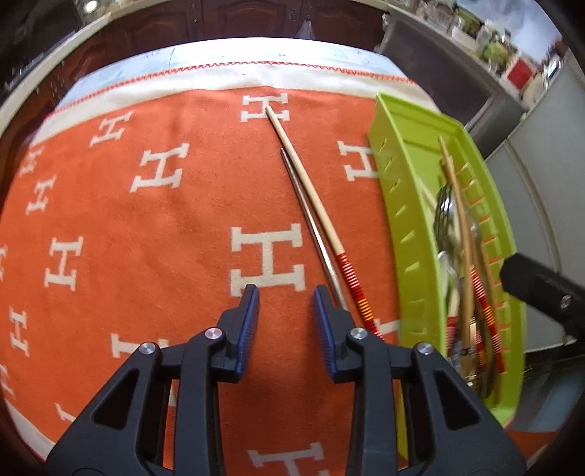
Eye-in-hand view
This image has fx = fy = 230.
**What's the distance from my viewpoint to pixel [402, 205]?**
~14.0cm

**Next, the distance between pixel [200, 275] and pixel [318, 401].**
~10.7cm

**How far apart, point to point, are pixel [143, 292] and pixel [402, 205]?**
~18.2cm

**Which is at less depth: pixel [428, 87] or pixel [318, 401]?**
pixel [318, 401]

